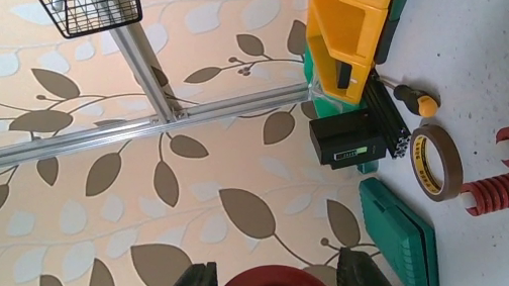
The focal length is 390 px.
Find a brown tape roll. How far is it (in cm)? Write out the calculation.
Location: (437, 190)
Edges: (424, 125), (448, 198)
Apparent size = √((448 − 424)² + (198 − 125)²) = 77 px
True size ≈ 9.5 cm
Distance = focal length × true size ÷ apparent size = 390 × 9.5 ÷ 77 = 48.1 cm
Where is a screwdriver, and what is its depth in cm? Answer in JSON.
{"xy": [419, 102], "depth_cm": 48.1}
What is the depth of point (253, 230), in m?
0.830
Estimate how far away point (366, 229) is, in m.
0.795
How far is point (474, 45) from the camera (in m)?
0.391
